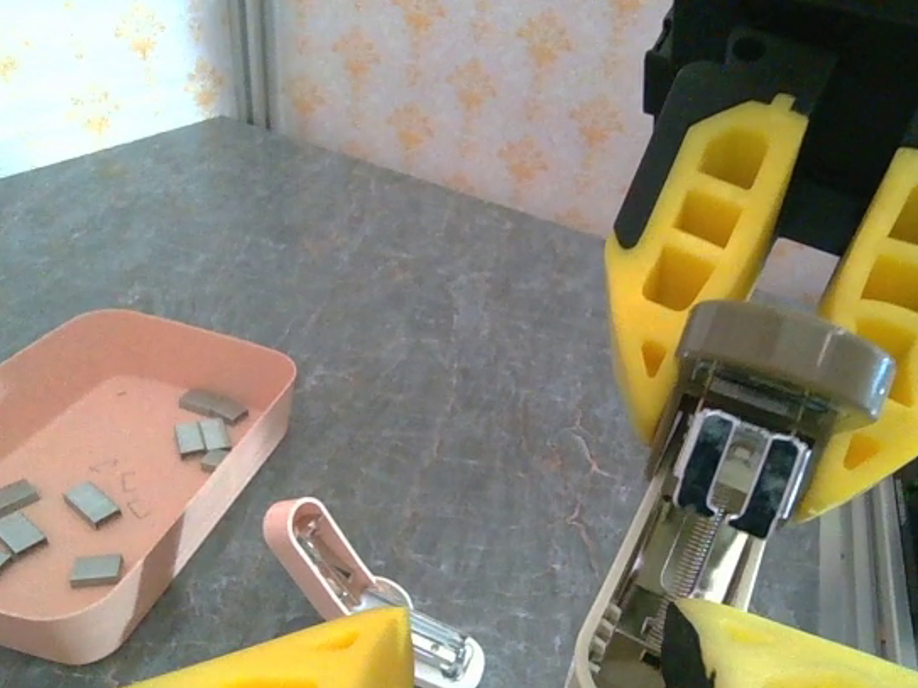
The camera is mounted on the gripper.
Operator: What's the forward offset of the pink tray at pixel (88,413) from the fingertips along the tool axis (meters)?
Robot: 0.254 meters.
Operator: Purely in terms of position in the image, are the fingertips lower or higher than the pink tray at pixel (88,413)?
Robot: Lower.
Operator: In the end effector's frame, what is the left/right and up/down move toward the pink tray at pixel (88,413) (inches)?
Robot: 9.9 inches left, 4.0 inches down.
